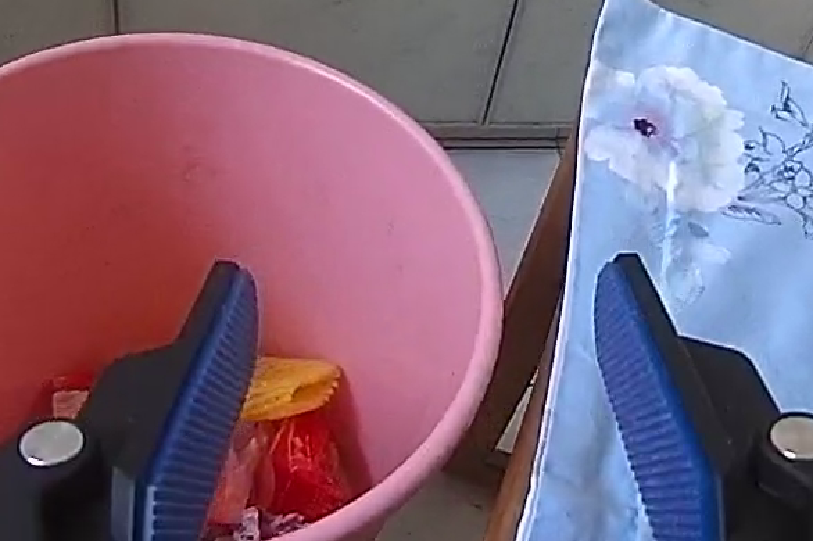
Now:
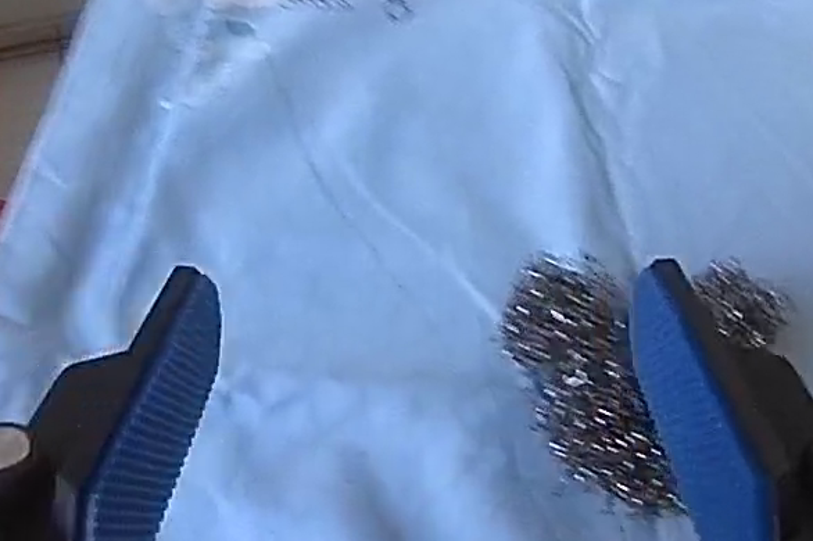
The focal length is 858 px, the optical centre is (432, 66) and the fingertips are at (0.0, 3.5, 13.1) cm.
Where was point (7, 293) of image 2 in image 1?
[564, 459]
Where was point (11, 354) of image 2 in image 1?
[576, 512]
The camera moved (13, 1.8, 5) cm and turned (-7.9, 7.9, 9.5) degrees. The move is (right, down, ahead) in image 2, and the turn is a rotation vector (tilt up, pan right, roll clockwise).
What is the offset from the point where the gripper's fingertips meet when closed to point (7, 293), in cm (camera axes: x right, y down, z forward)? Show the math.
Same point in image 1: (564, 459)
Lens distortion: too large to triangulate
Estimated depth ≈ 19.4 cm
Right of the camera ≈ -10.8 cm
Down from the camera ≈ 5.8 cm
Offset = (right, down, depth) - fingertips = (-10.8, 5.8, 19.4) - (0.0, 3.5, 13.1) = (-10.8, 2.3, 6.3) cm
If I closed now, would that point be between the fingertips? no
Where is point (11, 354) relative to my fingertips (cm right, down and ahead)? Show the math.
Same point in image 1: (576, 512)
Lens distortion: too large to triangulate
Estimated depth ≈ 18.4 cm
Right of the camera ≈ -10.3 cm
Down from the camera ≈ 7.1 cm
Offset = (right, down, depth) - fingertips = (-10.3, 7.1, 18.4) - (0.0, 3.5, 13.1) = (-10.3, 3.6, 5.3) cm
If I closed now, would that point be between the fingertips? no
